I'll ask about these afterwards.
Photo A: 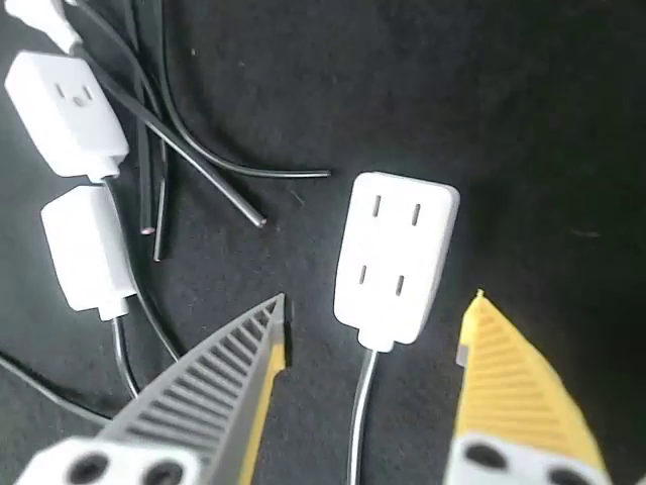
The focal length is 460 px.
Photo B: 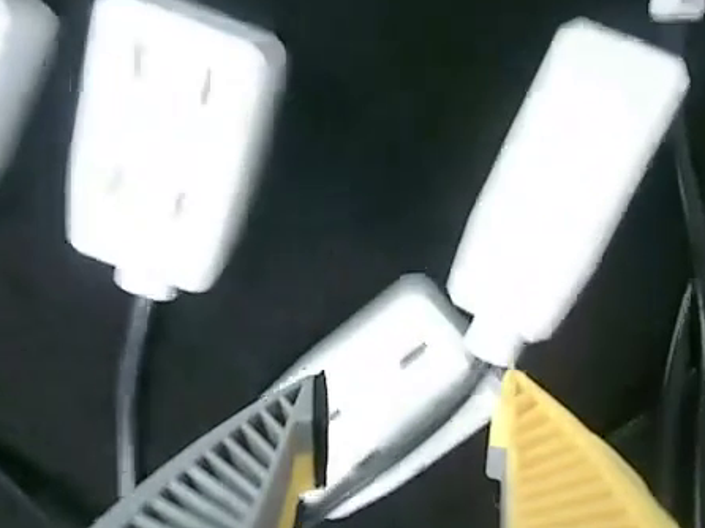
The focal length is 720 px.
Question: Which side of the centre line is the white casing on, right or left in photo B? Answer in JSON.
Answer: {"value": "right"}

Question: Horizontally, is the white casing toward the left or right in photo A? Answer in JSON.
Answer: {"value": "left"}

